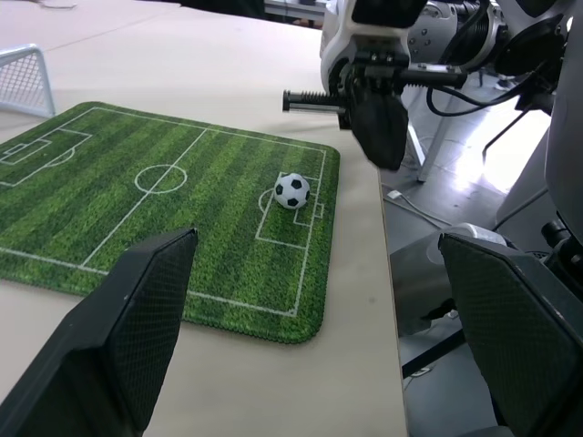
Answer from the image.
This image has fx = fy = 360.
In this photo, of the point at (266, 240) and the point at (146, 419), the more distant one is the point at (266, 240).
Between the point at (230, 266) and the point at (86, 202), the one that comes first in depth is the point at (230, 266).
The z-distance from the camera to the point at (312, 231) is 213 mm.
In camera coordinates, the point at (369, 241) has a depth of 214 mm.
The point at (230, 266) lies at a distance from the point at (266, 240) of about 28 mm.
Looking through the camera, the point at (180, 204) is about 219 mm away.
